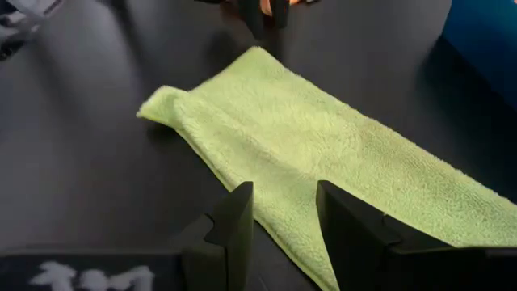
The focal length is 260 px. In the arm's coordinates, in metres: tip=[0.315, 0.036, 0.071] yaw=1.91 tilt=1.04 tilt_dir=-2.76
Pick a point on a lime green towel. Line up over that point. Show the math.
Lime green towel: at (273, 133)
Spot straight below the gripper: (285, 250)
Error right in the picture ≈ -0.005 m
Error up in the picture ≈ 0.098 m
Picture right, in the arm's axes = (cos(yaw), sin(yaw)) = (cos(1.91), sin(1.91)) = (-0.333, 0.943)
Picture up, in the arm's axes = (-sin(yaw), cos(yaw)) = (-0.943, -0.333)
Move = error right * picture right + error up * picture up = -0.005 * (-0.333, 0.943) + 0.098 * (-0.943, -0.333) = (-0.091, -0.037) m
Target = tip + move = (0.315, 0.036) + (-0.091, -0.037) = (0.224, -0.001) m
Length of the move = sqrt((-0.091)^2 + (-0.037)^2) = 0.098 m
Lined up already (within 0.02 m)? 0.098 >= 0.02, so no
